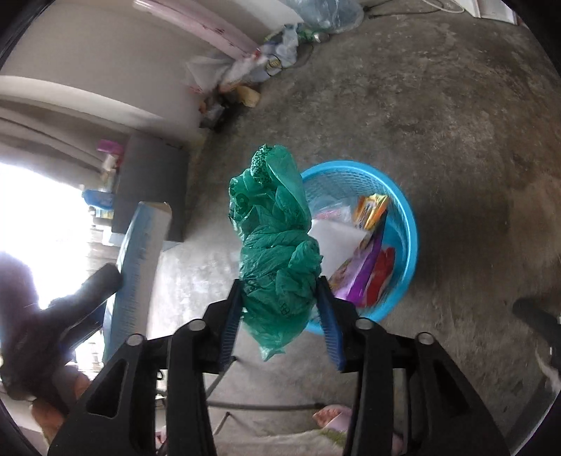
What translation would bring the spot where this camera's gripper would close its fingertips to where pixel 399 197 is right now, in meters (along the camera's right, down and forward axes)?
(0.142, -0.077, 0.095)

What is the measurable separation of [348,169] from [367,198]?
0.052m

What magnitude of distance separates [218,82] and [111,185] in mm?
751

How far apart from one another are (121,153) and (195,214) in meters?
0.562

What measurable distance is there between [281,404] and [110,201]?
107.8 cm

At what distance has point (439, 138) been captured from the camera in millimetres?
353

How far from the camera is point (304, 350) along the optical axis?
0.509m

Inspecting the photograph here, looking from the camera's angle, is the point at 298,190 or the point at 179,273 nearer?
the point at 298,190

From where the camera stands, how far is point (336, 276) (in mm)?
269

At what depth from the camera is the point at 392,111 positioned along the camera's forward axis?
434 millimetres

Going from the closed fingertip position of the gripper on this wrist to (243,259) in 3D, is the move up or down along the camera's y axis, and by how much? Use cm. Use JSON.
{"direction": "up", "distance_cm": 2.1}

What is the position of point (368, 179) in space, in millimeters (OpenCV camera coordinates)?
(119, -70, 262)

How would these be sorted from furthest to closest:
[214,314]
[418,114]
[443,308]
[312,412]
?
[312,412] → [418,114] → [443,308] → [214,314]

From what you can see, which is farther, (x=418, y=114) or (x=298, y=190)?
(x=418, y=114)

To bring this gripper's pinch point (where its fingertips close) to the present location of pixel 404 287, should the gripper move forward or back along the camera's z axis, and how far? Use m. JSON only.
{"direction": "forward", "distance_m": 0.077}

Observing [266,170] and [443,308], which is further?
[443,308]

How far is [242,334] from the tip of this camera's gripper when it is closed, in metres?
0.628

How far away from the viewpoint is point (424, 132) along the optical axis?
0.376 metres

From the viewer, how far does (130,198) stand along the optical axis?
84.6cm

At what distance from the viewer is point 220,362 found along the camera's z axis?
0.209 ft

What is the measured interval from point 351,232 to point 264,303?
0.645 feet

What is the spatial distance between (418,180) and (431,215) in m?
0.081

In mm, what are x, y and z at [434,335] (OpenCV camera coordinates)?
(317, 209, 314)

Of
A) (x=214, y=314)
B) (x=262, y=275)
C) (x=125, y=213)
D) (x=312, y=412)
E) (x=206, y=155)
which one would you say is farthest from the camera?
(x=206, y=155)

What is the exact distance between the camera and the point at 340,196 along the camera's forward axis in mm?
344

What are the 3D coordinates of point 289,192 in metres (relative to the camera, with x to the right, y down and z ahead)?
(0.006, -0.021, 0.115)

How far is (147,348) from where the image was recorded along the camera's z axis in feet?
0.206
